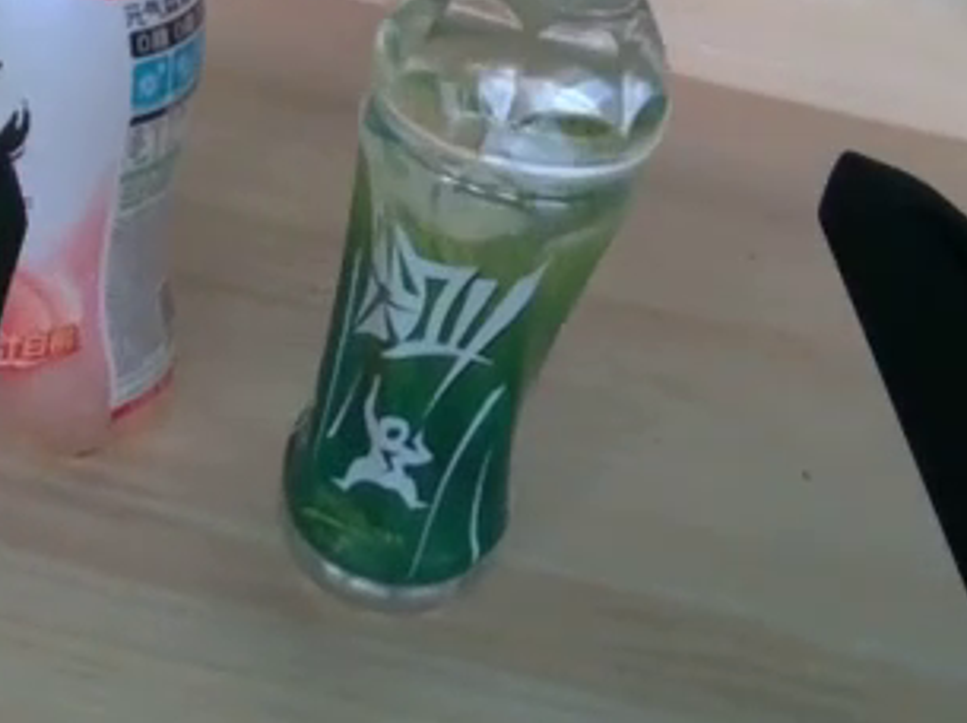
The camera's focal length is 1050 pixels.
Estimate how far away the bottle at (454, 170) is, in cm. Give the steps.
Actual size ≈ 5.9 cm
Edge pixels: (358, 149), (625, 208)
Size in the image = √((625 − 358)² + (208 − 149)²) = 273 px
Distance from the camera = focal length × actual size ÷ size in the image = 1050 × 5.9 ÷ 273 = 22.7 cm
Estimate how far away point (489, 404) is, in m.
0.256
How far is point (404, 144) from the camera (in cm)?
22.1
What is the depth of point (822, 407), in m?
0.414
